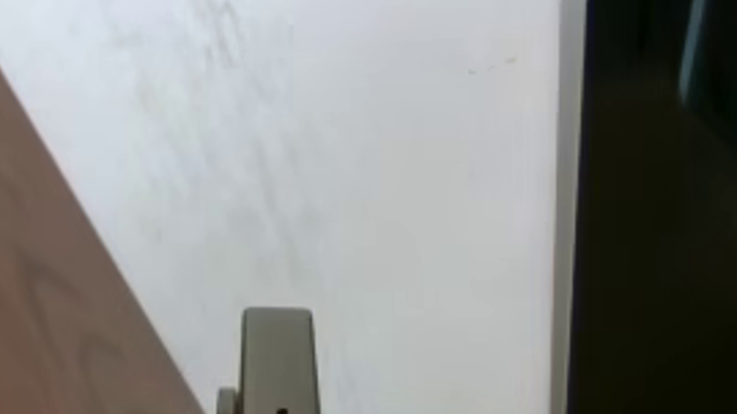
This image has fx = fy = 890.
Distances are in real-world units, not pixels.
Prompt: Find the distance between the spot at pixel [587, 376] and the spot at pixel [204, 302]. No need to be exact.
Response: roughly 21 in

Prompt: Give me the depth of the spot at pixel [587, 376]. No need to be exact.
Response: roughly 43 in

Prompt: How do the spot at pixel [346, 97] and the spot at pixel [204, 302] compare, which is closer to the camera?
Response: the spot at pixel [346, 97]

